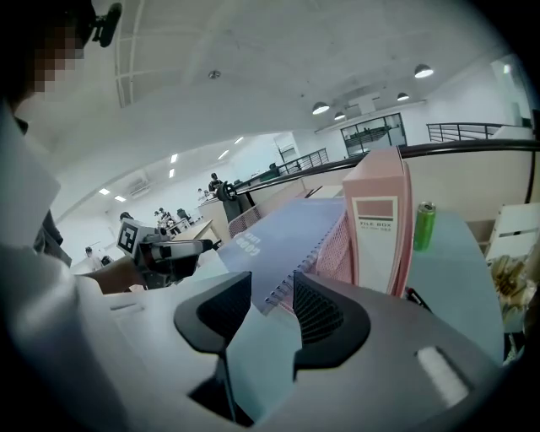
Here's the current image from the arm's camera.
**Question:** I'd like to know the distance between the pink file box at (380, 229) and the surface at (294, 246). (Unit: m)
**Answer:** ~0.097 m

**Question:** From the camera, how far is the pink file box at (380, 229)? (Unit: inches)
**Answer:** ~4.0 in

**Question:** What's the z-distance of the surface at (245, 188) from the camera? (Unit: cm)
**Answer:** ~115.3 cm

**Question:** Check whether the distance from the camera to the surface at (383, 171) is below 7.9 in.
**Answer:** yes

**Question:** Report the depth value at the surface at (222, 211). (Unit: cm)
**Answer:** ~160.0 cm

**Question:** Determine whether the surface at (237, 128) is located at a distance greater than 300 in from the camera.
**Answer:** no

